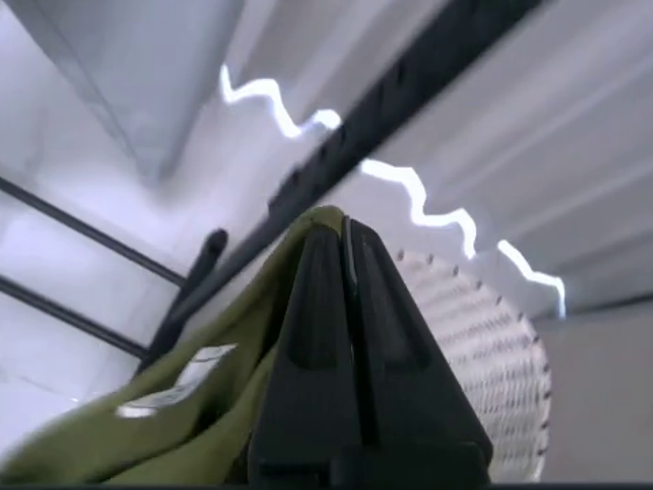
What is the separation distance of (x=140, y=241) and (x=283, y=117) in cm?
47.1

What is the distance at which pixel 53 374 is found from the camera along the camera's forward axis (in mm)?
638

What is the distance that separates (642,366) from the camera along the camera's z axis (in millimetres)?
969

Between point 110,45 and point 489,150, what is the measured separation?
818mm

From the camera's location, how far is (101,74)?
43.0 centimetres

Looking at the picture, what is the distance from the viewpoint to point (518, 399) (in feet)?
1.76

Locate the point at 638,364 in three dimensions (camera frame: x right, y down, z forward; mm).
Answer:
(675, 258, 979)

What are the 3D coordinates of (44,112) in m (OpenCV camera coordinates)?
(-0.521, -0.245, 0.773)

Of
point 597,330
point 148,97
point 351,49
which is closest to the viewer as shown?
point 148,97

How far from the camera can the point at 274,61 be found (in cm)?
97.0

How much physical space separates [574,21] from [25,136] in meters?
0.96

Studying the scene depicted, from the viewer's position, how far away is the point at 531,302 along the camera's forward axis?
1.29m

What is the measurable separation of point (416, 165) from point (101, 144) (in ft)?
2.37

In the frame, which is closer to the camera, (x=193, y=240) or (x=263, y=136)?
(x=193, y=240)

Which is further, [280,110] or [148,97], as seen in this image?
[280,110]

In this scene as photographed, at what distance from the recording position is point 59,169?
2.454 feet

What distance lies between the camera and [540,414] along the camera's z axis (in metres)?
0.50

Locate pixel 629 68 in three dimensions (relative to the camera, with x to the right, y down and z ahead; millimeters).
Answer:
(510, -298, 762)

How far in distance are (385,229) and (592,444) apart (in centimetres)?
64.9

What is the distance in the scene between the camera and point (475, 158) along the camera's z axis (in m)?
1.03

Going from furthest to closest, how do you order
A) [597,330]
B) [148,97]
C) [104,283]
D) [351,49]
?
[597,330], [351,49], [104,283], [148,97]

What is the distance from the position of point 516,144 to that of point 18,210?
964 millimetres

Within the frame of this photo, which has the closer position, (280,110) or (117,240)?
(117,240)
